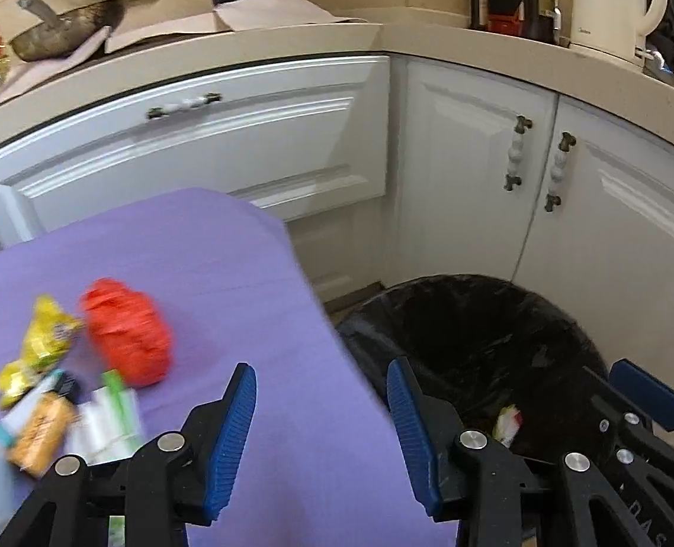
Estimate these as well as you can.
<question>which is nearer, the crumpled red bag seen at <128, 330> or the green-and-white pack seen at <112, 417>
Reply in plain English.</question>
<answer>For the crumpled red bag seen at <128, 330> versus the green-and-white pack seen at <112, 417>, closer to the camera is the green-and-white pack.</answer>
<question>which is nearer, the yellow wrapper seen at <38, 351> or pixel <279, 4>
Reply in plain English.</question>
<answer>For the yellow wrapper seen at <38, 351> versus pixel <279, 4>, closer to the camera is the yellow wrapper seen at <38, 351>.</answer>
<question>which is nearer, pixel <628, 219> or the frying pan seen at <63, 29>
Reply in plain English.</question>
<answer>For pixel <628, 219> versus the frying pan seen at <63, 29>, closer to the camera is pixel <628, 219>.</answer>
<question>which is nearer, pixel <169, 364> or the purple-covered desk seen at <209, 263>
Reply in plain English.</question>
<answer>For pixel <169, 364> versus the purple-covered desk seen at <209, 263>, closer to the camera is pixel <169, 364>.</answer>
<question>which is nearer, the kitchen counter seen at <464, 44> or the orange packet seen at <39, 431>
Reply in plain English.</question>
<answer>For the kitchen counter seen at <464, 44> versus the orange packet seen at <39, 431>, closer to the camera is the orange packet.</answer>
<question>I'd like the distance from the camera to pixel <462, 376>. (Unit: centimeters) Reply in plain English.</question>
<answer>Pixel <462, 376> lies at roughly 39.2 cm from the camera.</answer>
